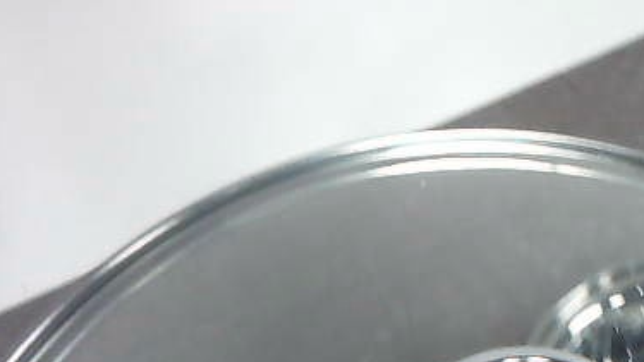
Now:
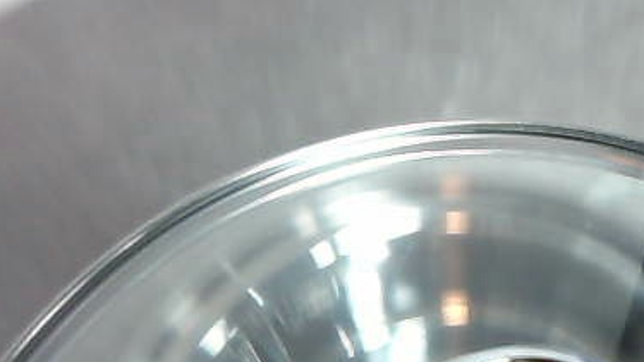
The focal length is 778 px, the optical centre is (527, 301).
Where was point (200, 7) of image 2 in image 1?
hidden
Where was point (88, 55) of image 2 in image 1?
hidden
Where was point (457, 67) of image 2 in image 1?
out of view
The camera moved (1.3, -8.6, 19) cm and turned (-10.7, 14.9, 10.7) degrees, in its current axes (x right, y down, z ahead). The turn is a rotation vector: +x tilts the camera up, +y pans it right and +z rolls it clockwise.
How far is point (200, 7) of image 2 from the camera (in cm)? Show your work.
Match in image 1: hidden, so can't triangulate
Estimated depth ≈ 53.2 cm
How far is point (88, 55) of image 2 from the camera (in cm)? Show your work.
Match in image 1: hidden, so can't triangulate
Estimated depth ≈ 50.7 cm
